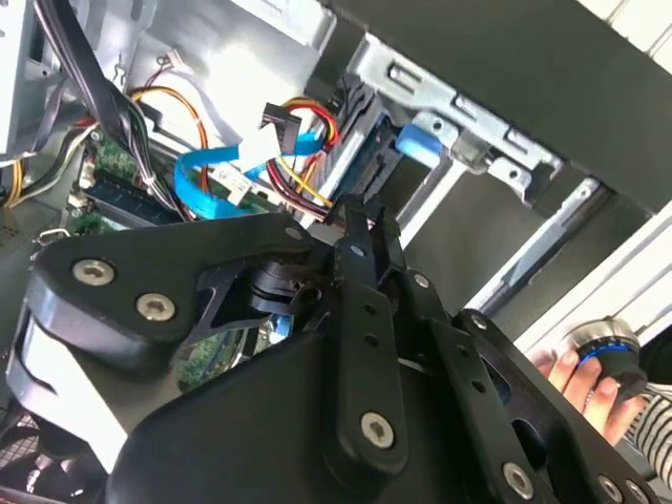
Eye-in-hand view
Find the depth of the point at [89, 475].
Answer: about 0.329 meters
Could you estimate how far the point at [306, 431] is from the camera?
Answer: about 0.065 meters
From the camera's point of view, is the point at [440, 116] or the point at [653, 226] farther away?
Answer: the point at [653, 226]
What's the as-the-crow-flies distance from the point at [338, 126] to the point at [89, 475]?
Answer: about 0.332 meters
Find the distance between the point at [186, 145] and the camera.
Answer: about 0.311 meters
